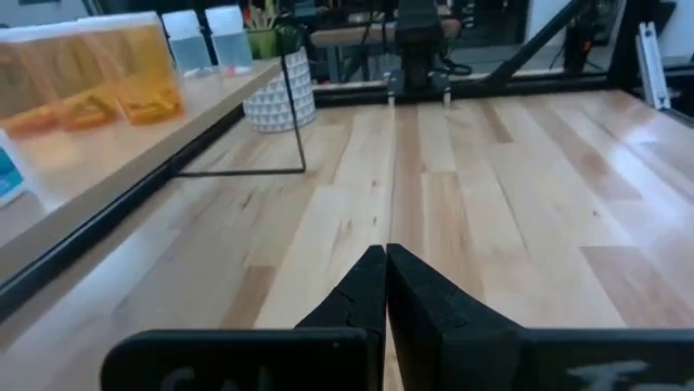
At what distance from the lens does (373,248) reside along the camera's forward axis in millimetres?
102

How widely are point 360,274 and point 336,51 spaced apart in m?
2.515

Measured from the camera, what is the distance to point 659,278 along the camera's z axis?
0.870 ft

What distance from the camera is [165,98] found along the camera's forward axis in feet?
0.799

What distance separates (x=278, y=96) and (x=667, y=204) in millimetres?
538

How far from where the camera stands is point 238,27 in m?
0.345

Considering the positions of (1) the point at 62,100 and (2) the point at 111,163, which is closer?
(2) the point at 111,163

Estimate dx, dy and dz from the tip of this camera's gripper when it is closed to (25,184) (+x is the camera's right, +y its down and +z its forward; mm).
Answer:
(-173, -27, 64)

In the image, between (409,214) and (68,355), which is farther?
(409,214)

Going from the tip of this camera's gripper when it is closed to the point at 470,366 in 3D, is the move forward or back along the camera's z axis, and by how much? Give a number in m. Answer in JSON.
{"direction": "back", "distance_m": 0.062}

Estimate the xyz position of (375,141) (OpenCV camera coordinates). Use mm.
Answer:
(40, -91, 552)

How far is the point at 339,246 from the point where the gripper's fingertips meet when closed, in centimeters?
23.3

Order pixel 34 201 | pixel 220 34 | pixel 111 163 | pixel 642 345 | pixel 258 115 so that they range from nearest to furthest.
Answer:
pixel 642 345 → pixel 34 201 → pixel 111 163 → pixel 220 34 → pixel 258 115

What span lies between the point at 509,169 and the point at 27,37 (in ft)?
1.482

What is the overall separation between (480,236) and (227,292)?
236mm

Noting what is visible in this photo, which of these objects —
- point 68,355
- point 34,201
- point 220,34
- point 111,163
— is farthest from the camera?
point 220,34

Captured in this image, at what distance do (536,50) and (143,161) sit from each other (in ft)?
2.191

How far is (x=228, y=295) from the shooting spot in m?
0.299

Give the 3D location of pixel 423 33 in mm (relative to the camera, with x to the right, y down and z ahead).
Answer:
(132, -302, 632)

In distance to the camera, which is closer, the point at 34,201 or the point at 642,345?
the point at 642,345

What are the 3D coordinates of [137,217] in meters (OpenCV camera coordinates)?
(-0.262, 0.022, 0.428)

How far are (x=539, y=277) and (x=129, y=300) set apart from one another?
348 millimetres

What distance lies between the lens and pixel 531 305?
25.7cm

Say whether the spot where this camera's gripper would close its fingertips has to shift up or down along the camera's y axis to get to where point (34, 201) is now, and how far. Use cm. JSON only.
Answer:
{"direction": "up", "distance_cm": 1.8}

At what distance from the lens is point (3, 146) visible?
0.237 m

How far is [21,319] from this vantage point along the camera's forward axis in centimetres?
30.1

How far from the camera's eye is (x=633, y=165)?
40.7 cm
